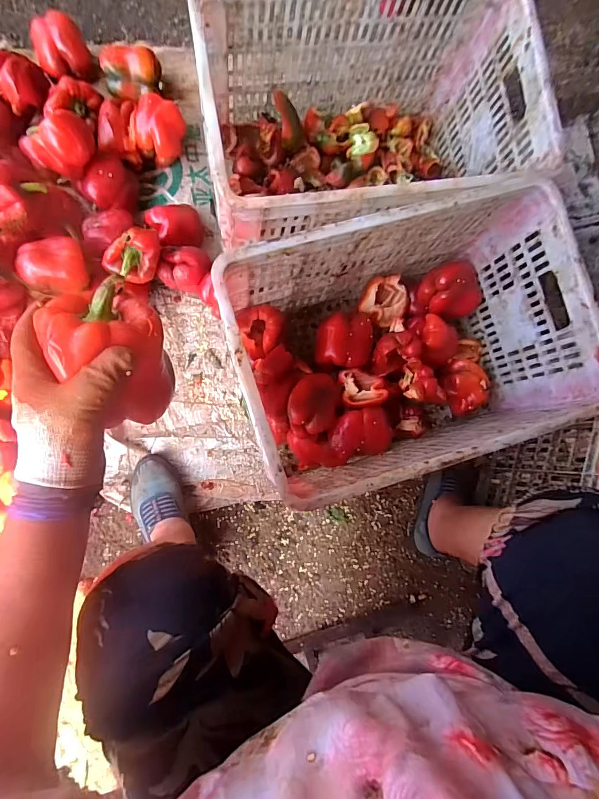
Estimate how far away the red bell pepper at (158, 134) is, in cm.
77.6
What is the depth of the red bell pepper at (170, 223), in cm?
76.6
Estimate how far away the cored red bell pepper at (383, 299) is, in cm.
77.2
